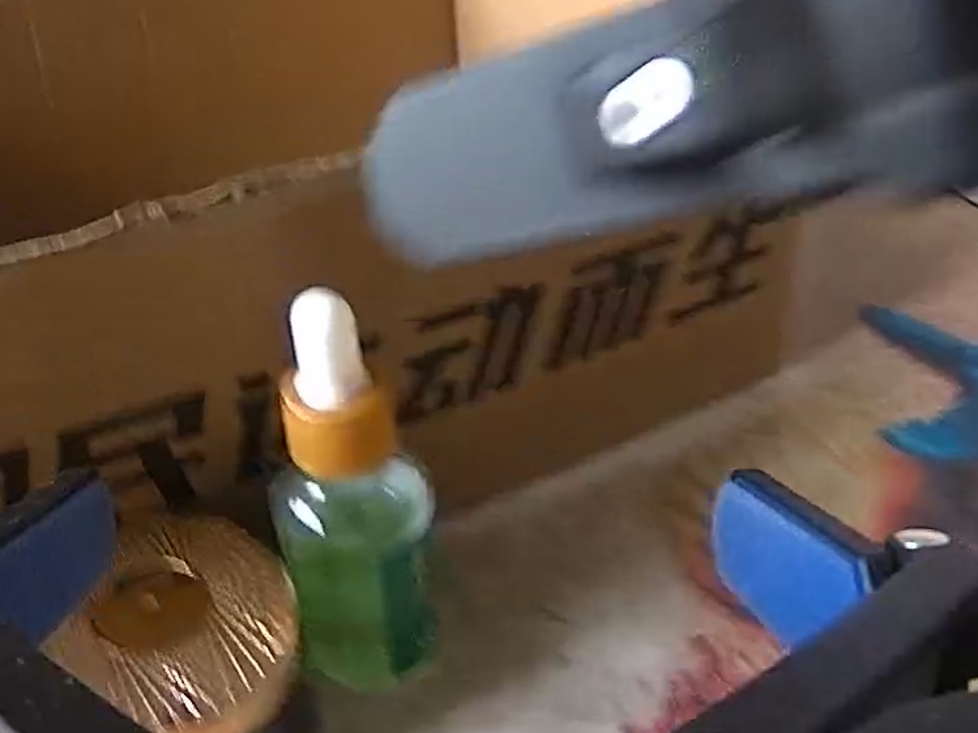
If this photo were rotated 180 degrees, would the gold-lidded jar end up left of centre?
no

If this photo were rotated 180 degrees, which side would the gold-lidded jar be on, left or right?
right

